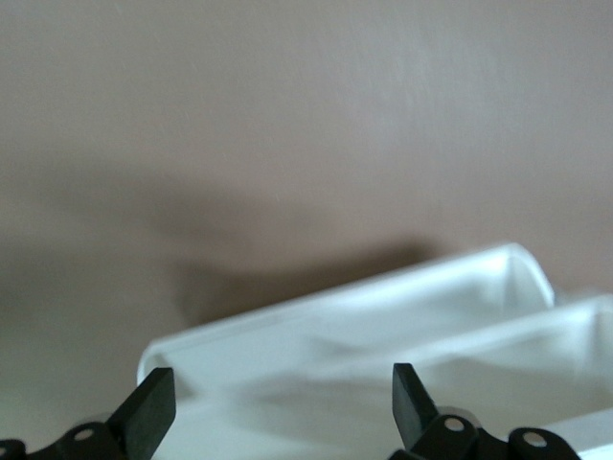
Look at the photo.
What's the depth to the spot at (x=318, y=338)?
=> 0.294m
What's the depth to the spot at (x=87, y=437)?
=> 0.102m
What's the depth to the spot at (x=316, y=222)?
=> 0.323m
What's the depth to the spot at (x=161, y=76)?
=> 0.284m
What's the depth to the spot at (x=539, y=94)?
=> 0.301m
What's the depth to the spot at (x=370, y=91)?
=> 0.294m
